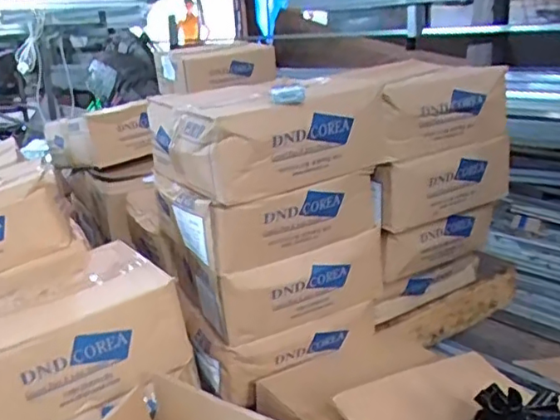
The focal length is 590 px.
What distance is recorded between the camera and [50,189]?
3.462 ft

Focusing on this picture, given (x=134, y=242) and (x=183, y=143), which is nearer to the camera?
(x=183, y=143)

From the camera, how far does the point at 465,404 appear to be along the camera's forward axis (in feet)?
2.903

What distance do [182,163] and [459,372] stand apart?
55.8 centimetres

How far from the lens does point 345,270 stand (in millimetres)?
1031

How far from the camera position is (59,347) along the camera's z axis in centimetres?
80.3

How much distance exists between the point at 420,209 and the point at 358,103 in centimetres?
24.4

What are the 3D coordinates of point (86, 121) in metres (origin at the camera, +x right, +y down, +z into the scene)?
(-0.533, -0.244, 1.625)

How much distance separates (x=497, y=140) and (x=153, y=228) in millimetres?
703

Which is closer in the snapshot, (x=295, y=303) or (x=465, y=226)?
(x=295, y=303)

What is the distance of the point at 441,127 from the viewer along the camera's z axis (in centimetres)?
111.0

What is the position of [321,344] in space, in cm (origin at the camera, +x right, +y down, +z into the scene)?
(7.4, 24.0, 105.2)

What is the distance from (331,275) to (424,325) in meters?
0.404

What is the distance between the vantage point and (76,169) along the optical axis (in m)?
1.711

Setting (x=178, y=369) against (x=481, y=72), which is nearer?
(x=178, y=369)

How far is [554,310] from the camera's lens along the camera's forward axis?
1605 mm

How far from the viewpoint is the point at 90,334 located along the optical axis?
2.698 feet

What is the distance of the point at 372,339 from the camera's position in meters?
1.179

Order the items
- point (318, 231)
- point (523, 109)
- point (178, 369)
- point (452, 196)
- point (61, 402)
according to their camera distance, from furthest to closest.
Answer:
point (523, 109)
point (452, 196)
point (318, 231)
point (178, 369)
point (61, 402)

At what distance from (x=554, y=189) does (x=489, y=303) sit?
1111mm

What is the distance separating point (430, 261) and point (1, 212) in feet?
2.707

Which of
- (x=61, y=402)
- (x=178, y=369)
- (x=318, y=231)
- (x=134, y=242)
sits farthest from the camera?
(x=134, y=242)

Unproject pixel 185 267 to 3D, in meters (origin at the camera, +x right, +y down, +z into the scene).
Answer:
(-0.180, 0.110, 1.126)
